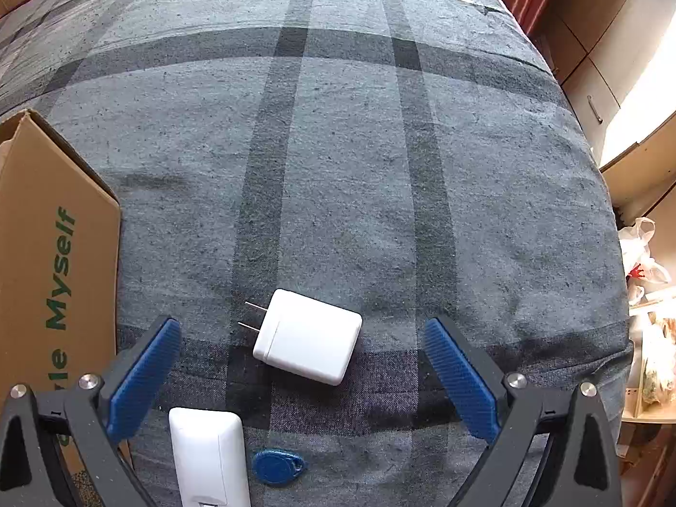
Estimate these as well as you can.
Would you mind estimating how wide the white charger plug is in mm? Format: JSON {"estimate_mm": 49}
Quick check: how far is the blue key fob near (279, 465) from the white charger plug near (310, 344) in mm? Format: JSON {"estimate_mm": 84}
